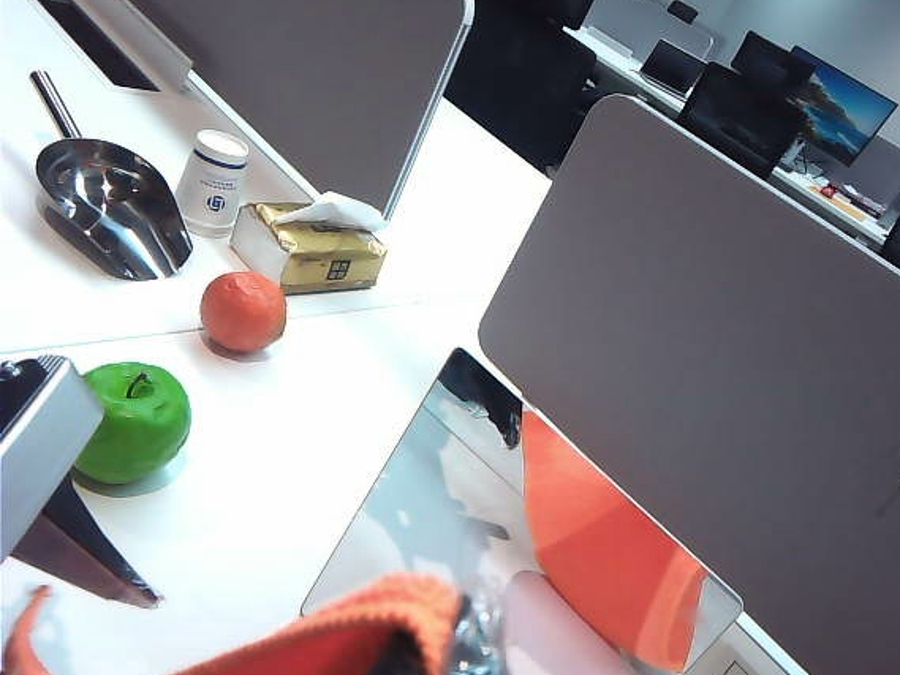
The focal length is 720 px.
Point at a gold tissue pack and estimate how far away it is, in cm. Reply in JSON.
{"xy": [318, 244], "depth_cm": 77.2}
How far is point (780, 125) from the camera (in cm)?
293.7
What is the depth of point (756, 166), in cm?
303.8
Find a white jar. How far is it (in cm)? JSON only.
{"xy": [214, 182], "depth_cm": 77.4}
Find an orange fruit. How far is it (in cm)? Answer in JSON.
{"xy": [242, 310], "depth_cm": 62.6}
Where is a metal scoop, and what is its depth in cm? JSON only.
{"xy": [109, 204], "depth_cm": 71.0}
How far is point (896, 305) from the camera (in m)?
0.552
